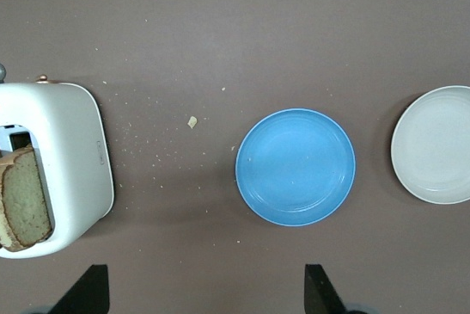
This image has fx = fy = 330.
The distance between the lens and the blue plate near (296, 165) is 22.3 in.
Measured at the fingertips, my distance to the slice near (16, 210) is 11.7 in.
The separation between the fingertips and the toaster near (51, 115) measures 13.1 in.
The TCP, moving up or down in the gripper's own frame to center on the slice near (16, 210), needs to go 1.0 in down.
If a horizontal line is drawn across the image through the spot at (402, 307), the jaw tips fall above it.
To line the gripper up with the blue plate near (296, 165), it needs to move 4.9 in right.
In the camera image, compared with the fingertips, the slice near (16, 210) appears higher.
